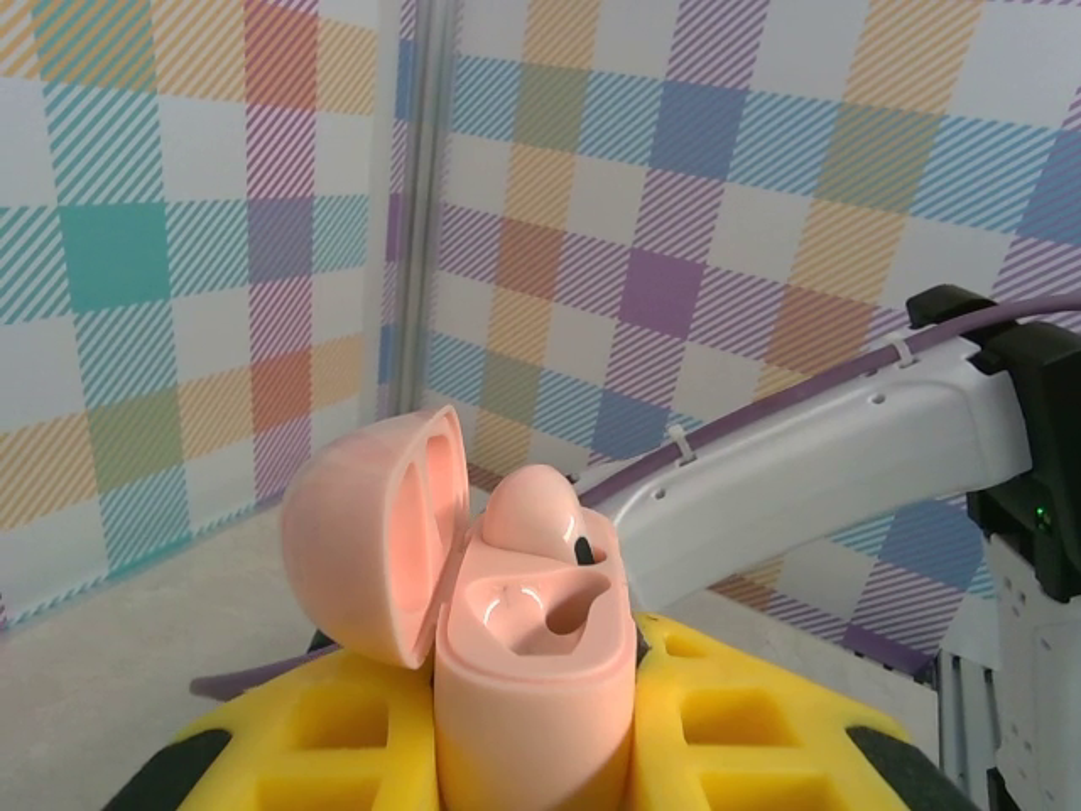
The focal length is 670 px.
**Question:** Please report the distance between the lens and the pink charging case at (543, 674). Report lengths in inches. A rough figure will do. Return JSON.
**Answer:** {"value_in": 2}

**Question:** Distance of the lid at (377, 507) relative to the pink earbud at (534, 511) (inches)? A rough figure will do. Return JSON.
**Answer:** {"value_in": 1}

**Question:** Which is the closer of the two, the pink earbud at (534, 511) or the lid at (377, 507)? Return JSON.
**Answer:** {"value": "lid"}

